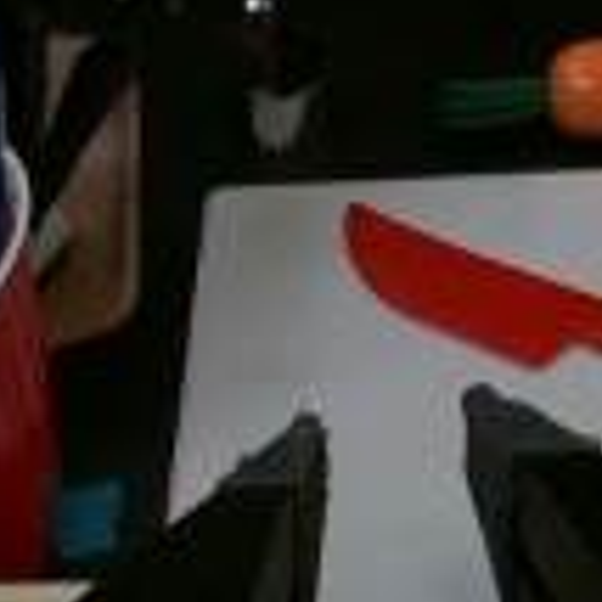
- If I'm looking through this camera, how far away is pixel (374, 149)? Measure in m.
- From where the picture was taken, pixel (374, 149) is about 0.411 m away.
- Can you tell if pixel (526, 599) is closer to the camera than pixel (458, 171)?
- Yes.
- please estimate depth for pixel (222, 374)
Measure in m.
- From where the picture was taken, pixel (222, 374) is about 0.344 m away.
